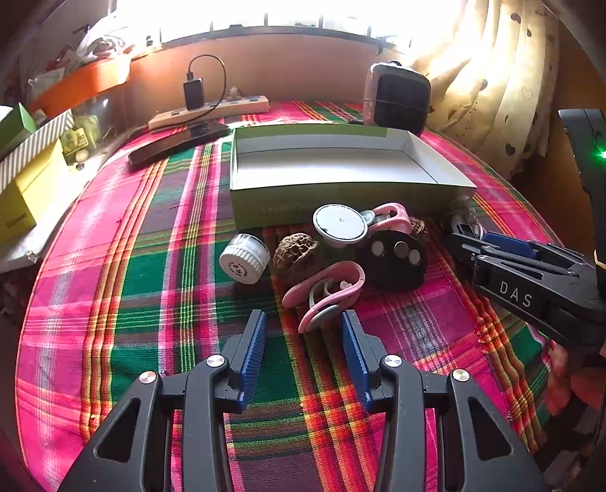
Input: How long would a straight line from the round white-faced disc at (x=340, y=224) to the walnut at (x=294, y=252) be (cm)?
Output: That's roughly 3.3 centimetres.
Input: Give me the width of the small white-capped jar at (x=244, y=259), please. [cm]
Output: Close to 2.6 centimetres.
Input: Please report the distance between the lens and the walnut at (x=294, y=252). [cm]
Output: Roughly 12.9 centimetres.
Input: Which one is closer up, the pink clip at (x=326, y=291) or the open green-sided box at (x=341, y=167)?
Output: The pink clip, by the look of it.
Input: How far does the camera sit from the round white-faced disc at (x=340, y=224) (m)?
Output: It's 0.138 metres away.
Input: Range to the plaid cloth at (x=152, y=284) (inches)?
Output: 5.4 inches.
